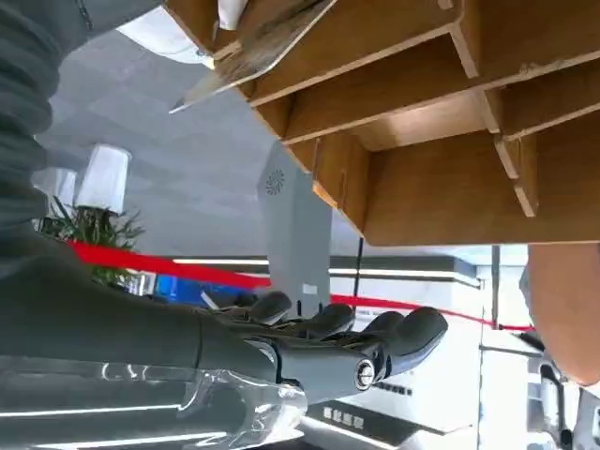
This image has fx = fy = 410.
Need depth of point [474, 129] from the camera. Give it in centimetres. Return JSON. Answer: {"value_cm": 21.3}
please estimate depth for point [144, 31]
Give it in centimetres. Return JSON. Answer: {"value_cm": 24.4}
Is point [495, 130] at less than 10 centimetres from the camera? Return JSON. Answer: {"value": false}
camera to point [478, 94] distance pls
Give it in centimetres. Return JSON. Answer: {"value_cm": 14.1}
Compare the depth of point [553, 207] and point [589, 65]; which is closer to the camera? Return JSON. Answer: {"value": "point [589, 65]"}
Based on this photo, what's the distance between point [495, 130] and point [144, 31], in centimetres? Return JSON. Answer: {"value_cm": 20.6}
